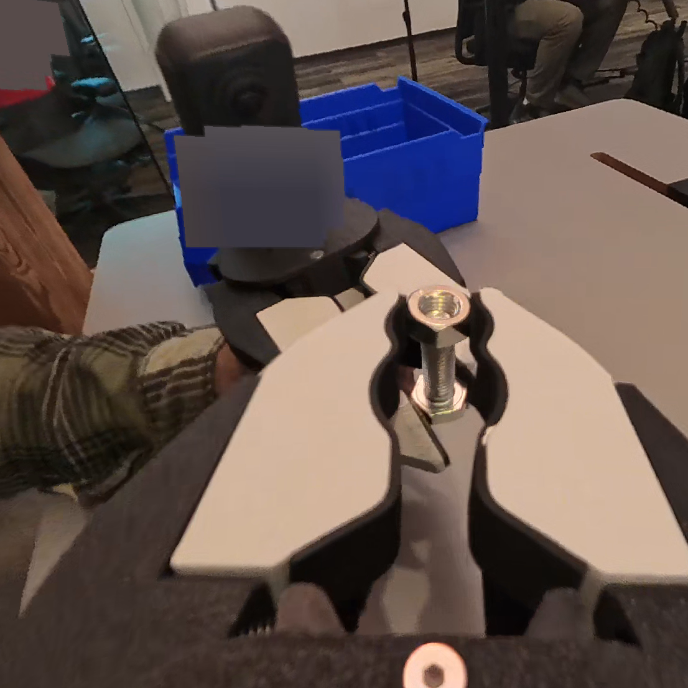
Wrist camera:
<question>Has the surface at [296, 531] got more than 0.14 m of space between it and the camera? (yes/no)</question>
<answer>No</answer>
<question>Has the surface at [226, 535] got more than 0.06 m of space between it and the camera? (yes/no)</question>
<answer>Yes</answer>
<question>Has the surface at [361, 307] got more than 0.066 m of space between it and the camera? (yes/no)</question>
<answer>Yes</answer>
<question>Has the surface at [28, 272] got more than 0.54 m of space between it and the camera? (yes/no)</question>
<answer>Yes</answer>
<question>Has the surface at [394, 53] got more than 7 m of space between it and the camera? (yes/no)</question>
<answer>No</answer>
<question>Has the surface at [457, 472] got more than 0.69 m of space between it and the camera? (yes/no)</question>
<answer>No</answer>
